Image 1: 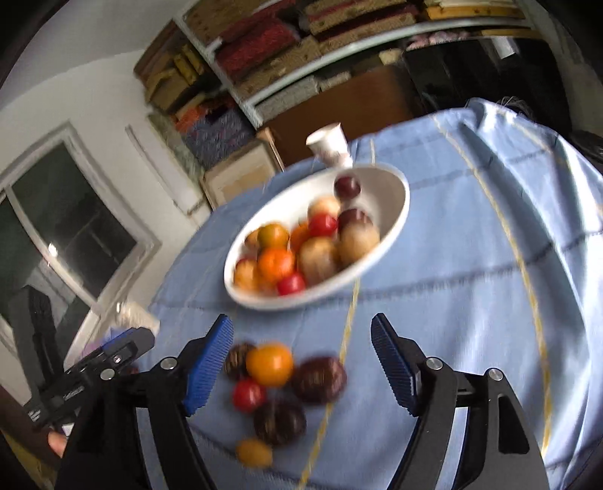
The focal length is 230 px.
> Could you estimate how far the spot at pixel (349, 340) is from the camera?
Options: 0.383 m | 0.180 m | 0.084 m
0.180 m
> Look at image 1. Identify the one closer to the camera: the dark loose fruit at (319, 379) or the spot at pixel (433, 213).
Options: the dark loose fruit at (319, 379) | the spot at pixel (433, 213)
the dark loose fruit at (319, 379)
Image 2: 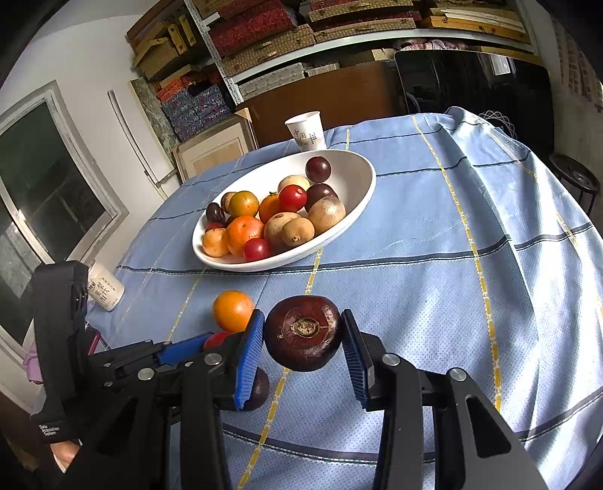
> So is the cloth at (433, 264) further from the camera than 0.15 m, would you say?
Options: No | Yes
Yes
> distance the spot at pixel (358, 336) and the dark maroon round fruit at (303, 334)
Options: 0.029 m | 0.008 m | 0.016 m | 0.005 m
0.029 m
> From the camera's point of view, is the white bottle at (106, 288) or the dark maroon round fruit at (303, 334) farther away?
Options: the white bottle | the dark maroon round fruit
the white bottle
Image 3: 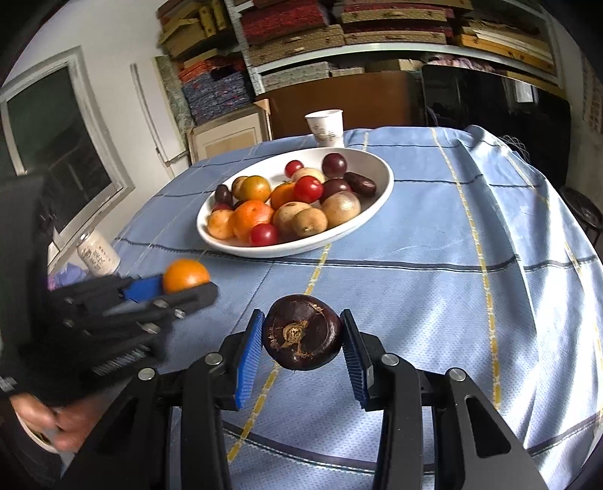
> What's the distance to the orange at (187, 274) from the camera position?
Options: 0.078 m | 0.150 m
0.150 m
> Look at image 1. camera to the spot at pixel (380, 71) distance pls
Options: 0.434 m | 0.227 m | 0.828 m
0.828 m
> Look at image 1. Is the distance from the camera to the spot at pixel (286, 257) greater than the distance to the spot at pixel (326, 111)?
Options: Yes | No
No
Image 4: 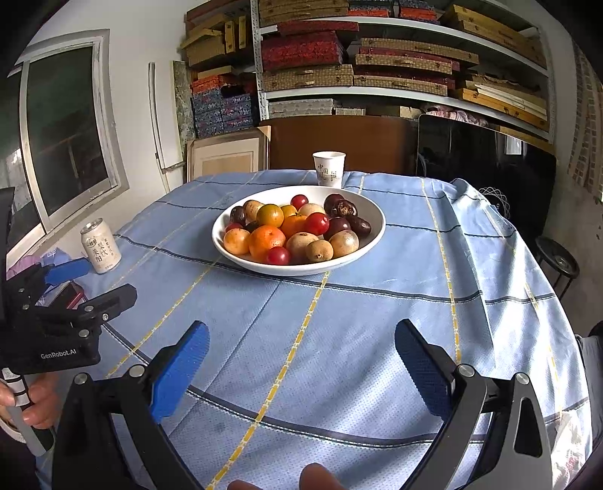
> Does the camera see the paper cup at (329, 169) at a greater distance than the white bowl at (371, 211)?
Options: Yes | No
Yes
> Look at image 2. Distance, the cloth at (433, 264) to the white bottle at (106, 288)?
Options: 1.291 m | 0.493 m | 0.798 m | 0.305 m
0.493 m
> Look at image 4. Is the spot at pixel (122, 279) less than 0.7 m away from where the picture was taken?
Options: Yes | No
Yes
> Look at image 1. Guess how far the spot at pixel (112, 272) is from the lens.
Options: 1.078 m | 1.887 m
1.078 m
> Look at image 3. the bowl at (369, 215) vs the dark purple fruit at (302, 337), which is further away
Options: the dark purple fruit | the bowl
the bowl
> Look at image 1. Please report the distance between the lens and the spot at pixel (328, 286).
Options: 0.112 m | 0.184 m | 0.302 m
0.184 m
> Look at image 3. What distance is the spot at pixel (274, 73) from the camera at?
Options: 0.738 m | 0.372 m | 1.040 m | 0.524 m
1.040 m
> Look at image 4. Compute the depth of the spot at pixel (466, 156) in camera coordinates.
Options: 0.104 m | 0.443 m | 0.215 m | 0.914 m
0.914 m
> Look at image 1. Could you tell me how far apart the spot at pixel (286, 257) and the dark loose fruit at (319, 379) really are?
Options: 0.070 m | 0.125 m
0.125 m
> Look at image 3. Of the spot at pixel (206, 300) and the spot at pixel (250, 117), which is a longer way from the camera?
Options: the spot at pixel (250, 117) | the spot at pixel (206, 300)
the spot at pixel (250, 117)
